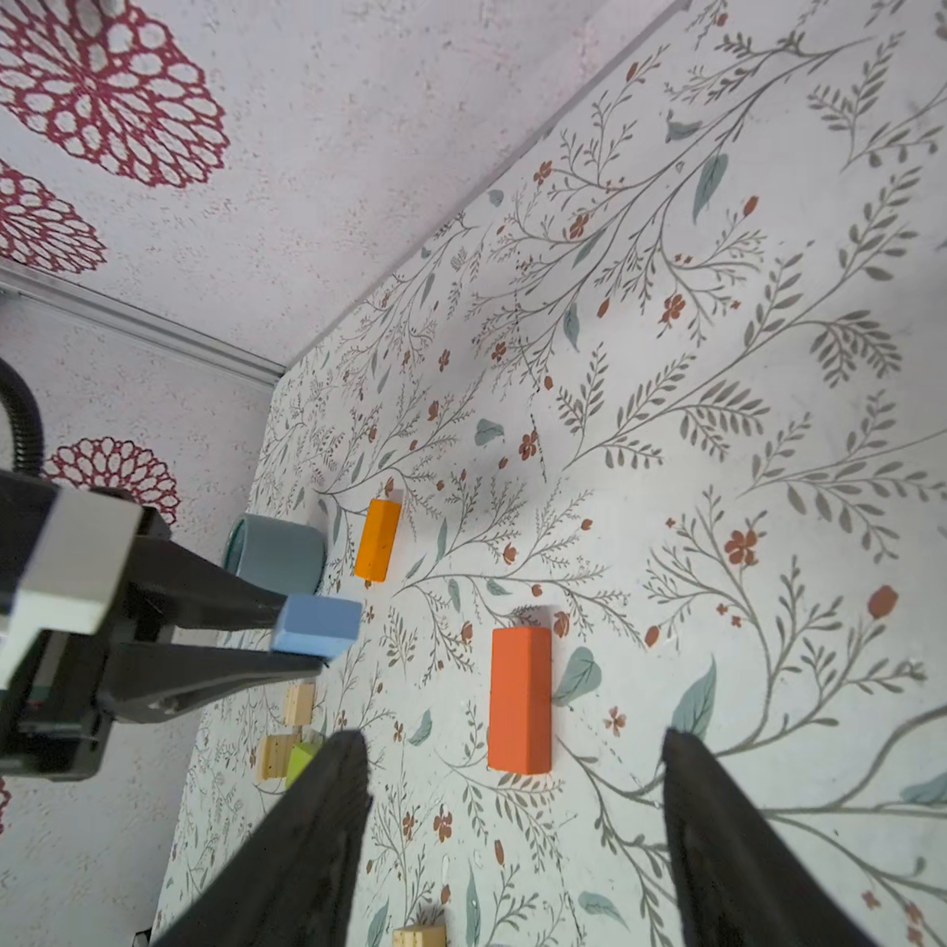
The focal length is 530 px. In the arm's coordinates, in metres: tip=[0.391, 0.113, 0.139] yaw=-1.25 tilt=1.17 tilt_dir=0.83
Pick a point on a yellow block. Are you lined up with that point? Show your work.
Yellow block: pixel (374, 554)
Spot straight below the gripper: (808, 751)
Gap right in the picture ≈ -0.283 m
Gap up in the picture ≈ 0.126 m
Picture right, in the arm's axes = (cos(yaw), sin(yaw)) = (cos(-1.25), sin(-1.25)) = (0.315, -0.949)
Picture up, in the arm's axes = (-sin(yaw), cos(yaw)) = (0.949, 0.315)
Move = gap right × picture right + gap up × picture up = -0.283 × (0.315, -0.949) + 0.126 × (0.949, 0.315) = (0.030, 0.308) m
New position = tip + move = (0.391, 0.113) + (0.030, 0.308) = (0.421, 0.421) m
Length of the move = √(0.030² + 0.308²) = 0.309 m
Lined up (within 0.02 m)? 0.309 ≥ 0.02, so no
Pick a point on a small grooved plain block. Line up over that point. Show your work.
Small grooved plain block: pixel (290, 712)
Spot straight below the gripper: (808, 751)
Gap right in the picture ≈ -0.410 m
Gap up in the picture ≈ 0.028 m
Picture right, in the arm's axes = (cos(yaw), sin(yaw)) = (cos(-1.25), sin(-1.25)) = (0.315, -0.949)
Picture up, in the arm's axes = (-sin(yaw), cos(yaw)) = (0.949, 0.315)
Move = gap right × picture right + gap up × picture up = -0.410 × (0.315, -0.949) + 0.028 × (0.949, 0.315) = (-0.103, 0.398) m
New position = tip + move = (0.391, 0.113) + (-0.103, 0.398) = (0.288, 0.511) m
Length of the move = √((-0.103)² + 0.398²) = 0.411 m
Lined up before the move (within 0.02 m)? 0.411 ≥ 0.02, so no
